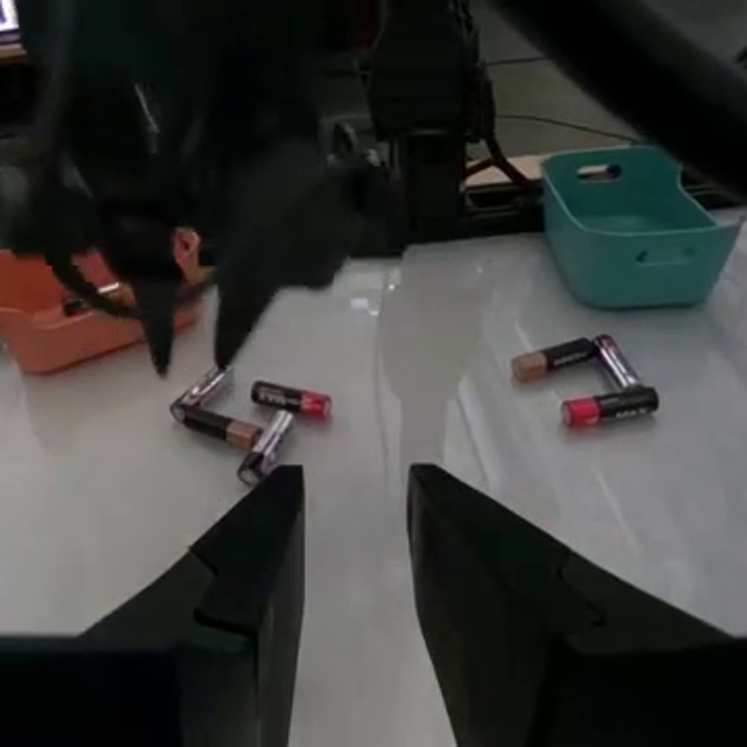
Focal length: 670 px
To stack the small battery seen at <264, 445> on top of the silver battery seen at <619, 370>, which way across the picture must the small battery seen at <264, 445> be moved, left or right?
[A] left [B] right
B

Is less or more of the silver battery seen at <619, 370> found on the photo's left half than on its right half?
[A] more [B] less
B

